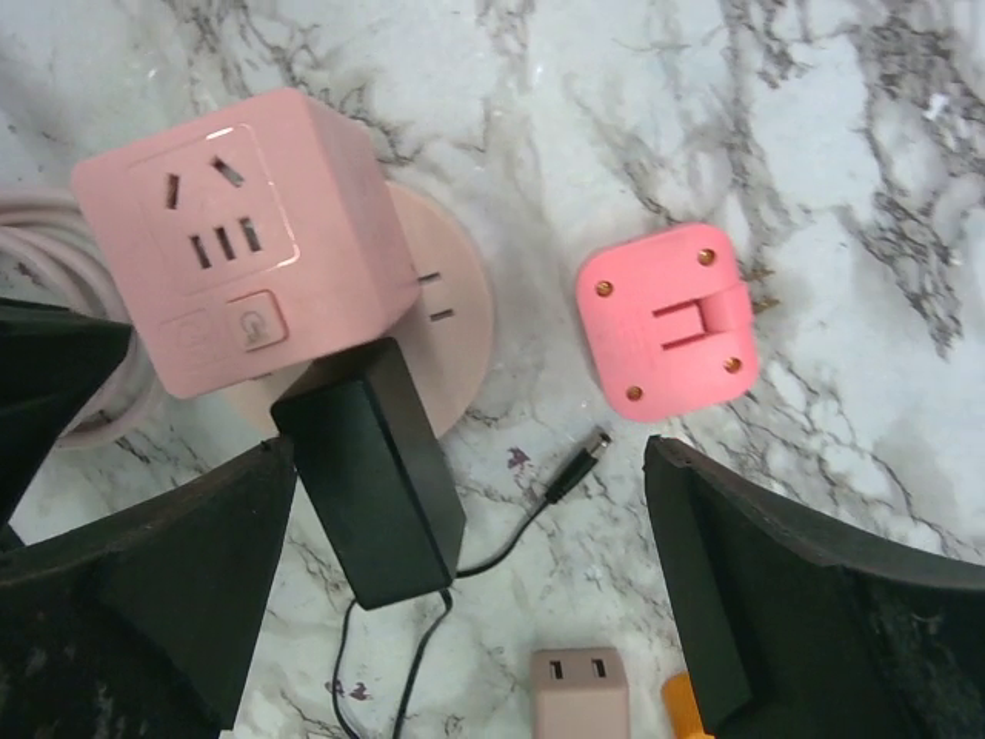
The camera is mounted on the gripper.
Input: If you rotated this photo by 180 degrees, would the pink cube socket be the lower of the two, compared with the black plug?
Output: yes
Input: To separate the small tan adapter near (580, 688) from the pink cube socket by inserting the gripper between them, on which side of the small tan adapter near (580, 688) does it enter in the image, right or left?
Output: left
Input: Is the red adapter near (665, 316) closer to the image's left edge than to its right edge?
Output: no
Input: Drawing a vertical line through the pink cube socket, how many of the small tan adapter near (580, 688) and the pink cube socket lie strictly to its left in the picture: none or one?
Output: none
Input: After applying np.flipud to the image, which would appear lower, the black plug or the red adapter near (665, 316)?
Output: the red adapter
Input: Suppose scene points in front of the lens get negative z values. Which object's z is the maximum of the two, the pink cube socket or the red adapter near (665, 316)?
Output: the pink cube socket
